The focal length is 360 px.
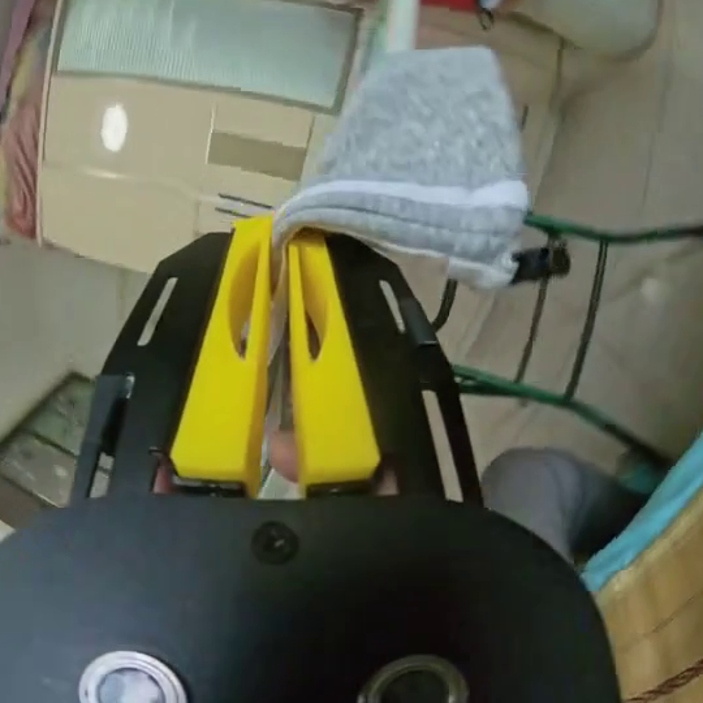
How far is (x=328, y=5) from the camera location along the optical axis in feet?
3.114

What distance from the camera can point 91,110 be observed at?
1.117 m

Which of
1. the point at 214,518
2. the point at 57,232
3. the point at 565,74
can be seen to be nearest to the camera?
the point at 214,518

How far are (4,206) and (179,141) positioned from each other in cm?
128.3

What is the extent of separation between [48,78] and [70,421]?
2.413m

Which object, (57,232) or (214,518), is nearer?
(214,518)

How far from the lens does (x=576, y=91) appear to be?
101.3 centimetres

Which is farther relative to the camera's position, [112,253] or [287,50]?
[112,253]

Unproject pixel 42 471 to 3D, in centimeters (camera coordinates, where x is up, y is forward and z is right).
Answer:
(-97.2, 191.1, -205.1)

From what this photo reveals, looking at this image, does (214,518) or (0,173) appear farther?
(0,173)

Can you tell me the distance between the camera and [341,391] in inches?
3.01

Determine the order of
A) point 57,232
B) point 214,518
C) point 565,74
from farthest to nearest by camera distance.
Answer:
point 57,232 > point 565,74 > point 214,518

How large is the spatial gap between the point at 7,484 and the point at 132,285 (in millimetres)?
1726

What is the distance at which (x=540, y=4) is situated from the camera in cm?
65.3

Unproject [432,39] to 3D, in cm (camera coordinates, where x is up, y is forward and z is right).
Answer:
(108.3, 99.4, 35.3)

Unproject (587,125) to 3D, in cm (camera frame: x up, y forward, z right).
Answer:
(71.4, 98.7, 87.5)

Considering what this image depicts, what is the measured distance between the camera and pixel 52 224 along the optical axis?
1428 mm

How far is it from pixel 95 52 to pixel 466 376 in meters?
1.928

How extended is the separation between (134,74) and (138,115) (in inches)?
7.41

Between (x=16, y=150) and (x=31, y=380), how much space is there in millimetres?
1940

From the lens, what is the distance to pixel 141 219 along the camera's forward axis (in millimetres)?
1420

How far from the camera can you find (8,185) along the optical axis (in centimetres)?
127.5

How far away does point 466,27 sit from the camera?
0.958 m
